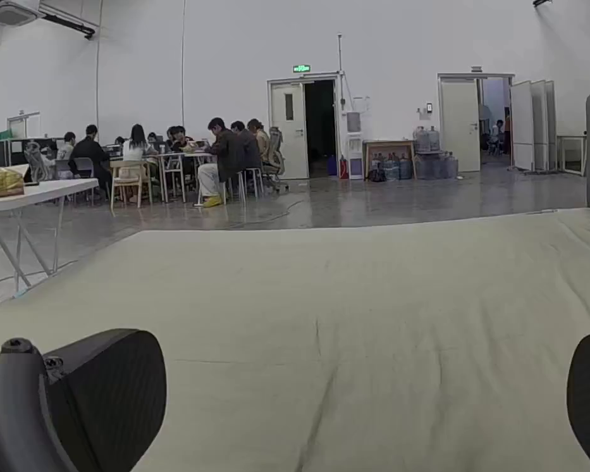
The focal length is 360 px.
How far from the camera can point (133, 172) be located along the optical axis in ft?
16.68

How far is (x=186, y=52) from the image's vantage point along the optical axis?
23.005 ft

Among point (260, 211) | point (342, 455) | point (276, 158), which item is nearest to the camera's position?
point (342, 455)

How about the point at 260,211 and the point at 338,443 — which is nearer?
the point at 338,443

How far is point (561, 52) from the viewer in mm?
5702

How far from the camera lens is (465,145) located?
6.71 m

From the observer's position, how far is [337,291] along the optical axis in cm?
83.1

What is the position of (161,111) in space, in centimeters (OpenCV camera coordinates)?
(-305.9, -259.0, 741.4)

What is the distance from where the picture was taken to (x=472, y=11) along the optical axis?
5.88m

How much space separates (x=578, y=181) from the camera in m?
4.58

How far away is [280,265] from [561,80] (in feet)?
27.43

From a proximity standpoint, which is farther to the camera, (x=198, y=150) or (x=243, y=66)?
(x=243, y=66)

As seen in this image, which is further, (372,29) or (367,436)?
(372,29)

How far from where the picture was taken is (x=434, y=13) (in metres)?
6.05

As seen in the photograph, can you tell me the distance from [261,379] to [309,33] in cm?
744.0

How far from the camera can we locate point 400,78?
6.56 meters

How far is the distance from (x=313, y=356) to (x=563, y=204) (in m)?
4.35

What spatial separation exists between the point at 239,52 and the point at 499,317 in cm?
759.7

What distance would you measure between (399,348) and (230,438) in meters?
0.30

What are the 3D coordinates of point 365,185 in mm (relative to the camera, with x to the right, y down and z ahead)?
(1257, -890, 6284)

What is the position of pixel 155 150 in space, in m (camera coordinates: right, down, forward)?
(-2.269, -1.266, 5.459)

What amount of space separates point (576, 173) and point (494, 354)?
696.9 centimetres

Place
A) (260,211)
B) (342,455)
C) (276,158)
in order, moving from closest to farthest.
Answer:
(342,455) < (260,211) < (276,158)
